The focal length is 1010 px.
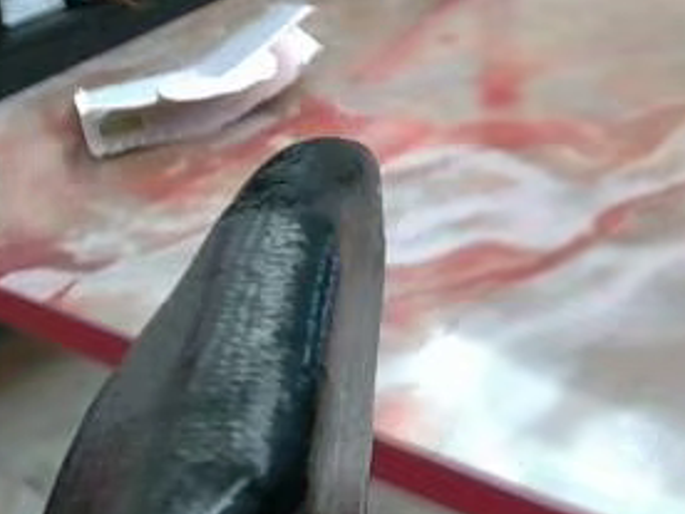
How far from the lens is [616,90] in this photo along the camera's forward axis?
1.301 feet

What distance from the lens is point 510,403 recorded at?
0.816 feet

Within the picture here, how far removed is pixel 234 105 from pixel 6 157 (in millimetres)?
105

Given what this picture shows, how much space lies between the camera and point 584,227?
312 mm

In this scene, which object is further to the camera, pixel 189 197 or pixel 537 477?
pixel 189 197

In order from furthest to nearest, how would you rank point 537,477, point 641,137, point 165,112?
point 165,112 > point 641,137 > point 537,477

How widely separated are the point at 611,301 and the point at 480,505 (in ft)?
0.246

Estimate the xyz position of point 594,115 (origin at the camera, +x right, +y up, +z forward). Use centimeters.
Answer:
(9.7, 5.5, 38.2)

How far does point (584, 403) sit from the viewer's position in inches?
9.57

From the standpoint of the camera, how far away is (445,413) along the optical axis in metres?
0.250

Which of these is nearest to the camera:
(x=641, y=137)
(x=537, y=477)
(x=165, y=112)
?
(x=537, y=477)

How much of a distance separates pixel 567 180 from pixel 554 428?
0.126 metres

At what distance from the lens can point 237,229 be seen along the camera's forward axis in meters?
0.073

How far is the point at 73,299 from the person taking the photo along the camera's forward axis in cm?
33.5

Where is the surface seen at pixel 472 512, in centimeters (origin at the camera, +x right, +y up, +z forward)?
(3.1, -6.0, 23.8)

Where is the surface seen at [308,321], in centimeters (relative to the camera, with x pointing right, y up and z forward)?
(-0.2, -0.4, 6.4)

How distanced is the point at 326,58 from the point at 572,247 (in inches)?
8.75

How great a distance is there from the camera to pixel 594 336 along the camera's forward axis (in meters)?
0.264

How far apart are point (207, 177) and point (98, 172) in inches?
2.10

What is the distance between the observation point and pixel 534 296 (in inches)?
11.23

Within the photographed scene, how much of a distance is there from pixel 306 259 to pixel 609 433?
18.1cm
